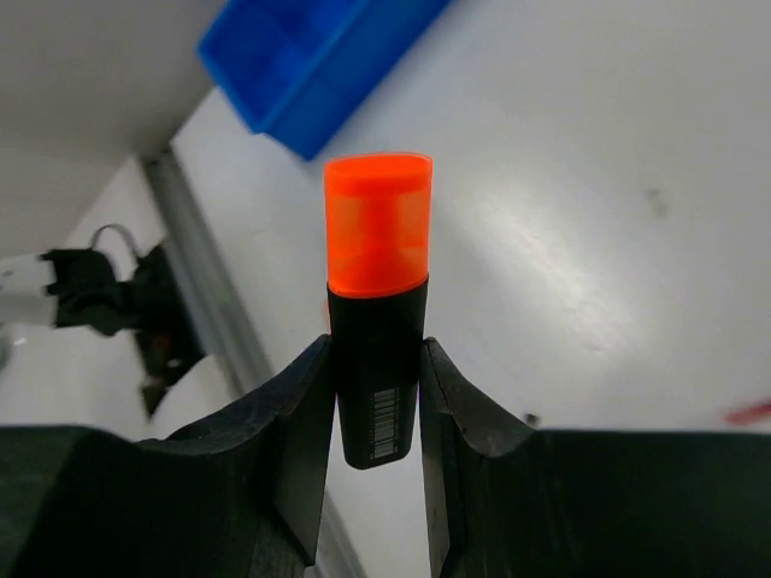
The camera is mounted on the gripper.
Q1. what is distance of the orange highlighter near (376, 193) to the camera
A1. The camera sees the orange highlighter near (376, 193) at a depth of 4.0 inches.

Q2. How much jaw opening does the orange highlighter near (376, 193) require?
A2. To fit around the orange highlighter near (376, 193), the fingers should spread 1.0 inches.

